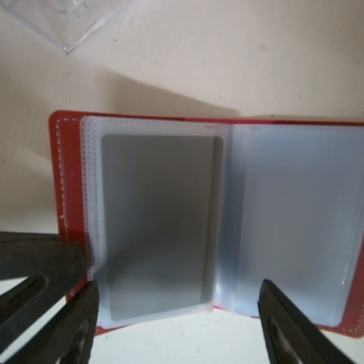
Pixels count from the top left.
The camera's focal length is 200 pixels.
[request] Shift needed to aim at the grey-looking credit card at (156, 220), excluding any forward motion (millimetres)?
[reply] 10 to the left, 27 up
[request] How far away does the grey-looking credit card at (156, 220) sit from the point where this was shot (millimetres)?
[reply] 98
